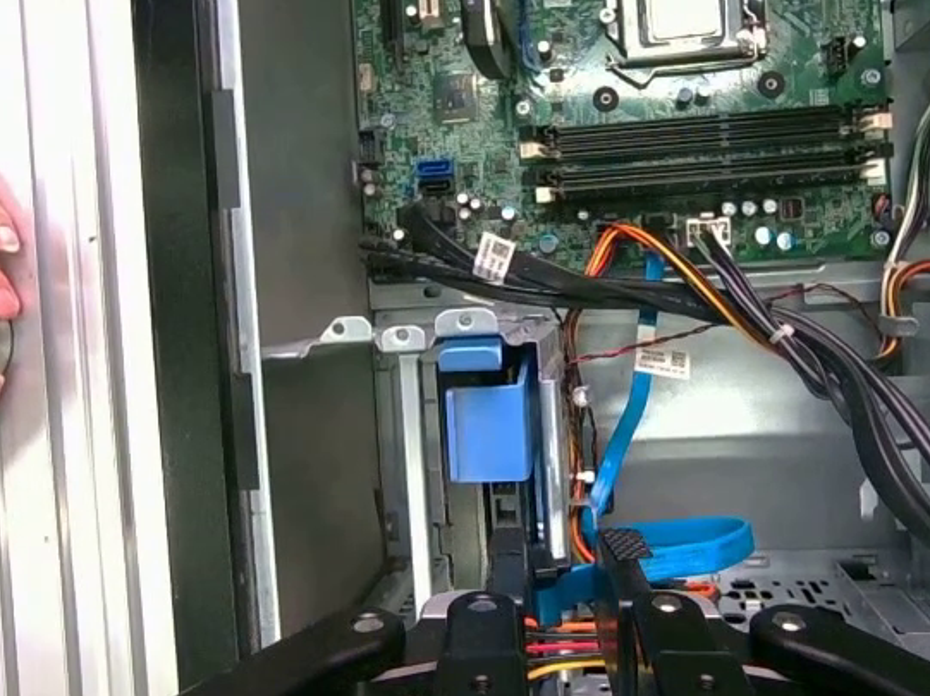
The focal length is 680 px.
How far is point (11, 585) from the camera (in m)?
0.387
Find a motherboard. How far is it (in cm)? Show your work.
Location: (593, 52)
Endpoints: (358, 74), (884, 61)
Apparent size = √((884 - 358)² + (74 - 61)²) = 526 px
Physical size ≈ 24.5 cm
Depth = focal length × physical size / apparent size = 680 × 24.5 / 526 = 31.7 cm
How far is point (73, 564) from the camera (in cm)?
38.2
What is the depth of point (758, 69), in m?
0.311
